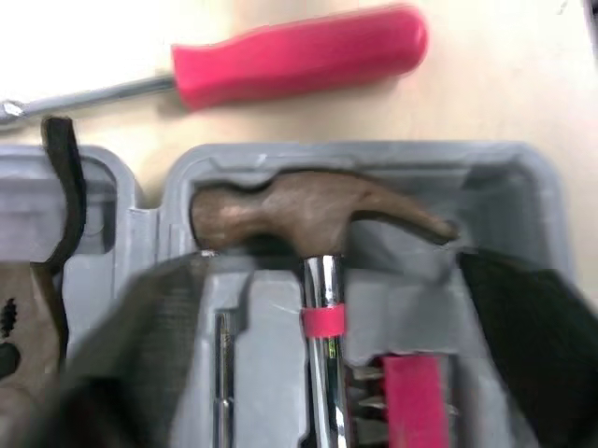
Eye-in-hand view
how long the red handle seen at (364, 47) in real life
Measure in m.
0.089

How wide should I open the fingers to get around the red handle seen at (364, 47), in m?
0.024

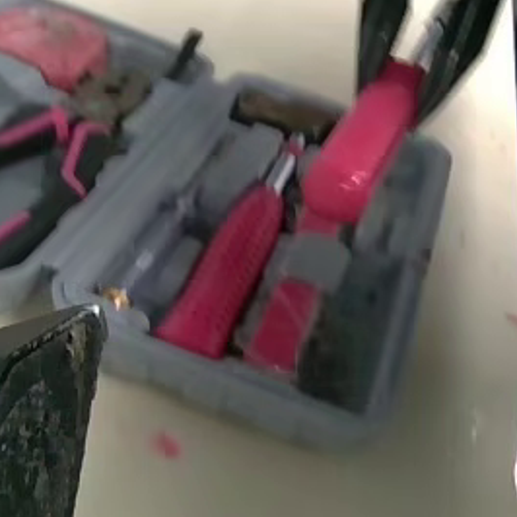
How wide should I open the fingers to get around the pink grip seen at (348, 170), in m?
0.021

